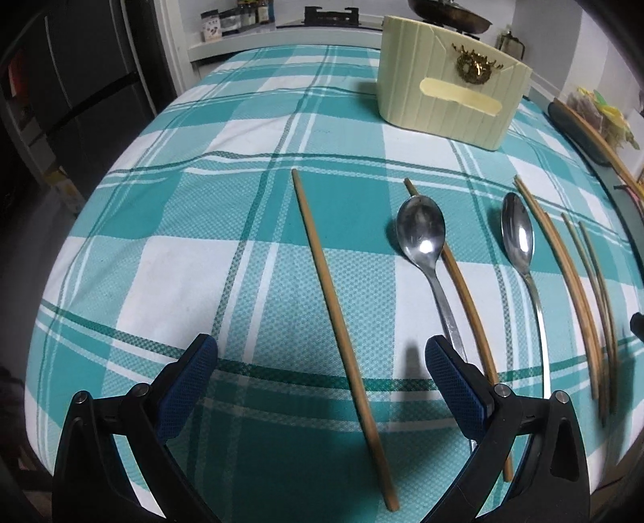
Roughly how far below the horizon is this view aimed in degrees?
60°

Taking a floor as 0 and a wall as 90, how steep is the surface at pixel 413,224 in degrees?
34°

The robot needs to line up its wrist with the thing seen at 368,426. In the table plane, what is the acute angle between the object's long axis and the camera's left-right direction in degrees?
74°

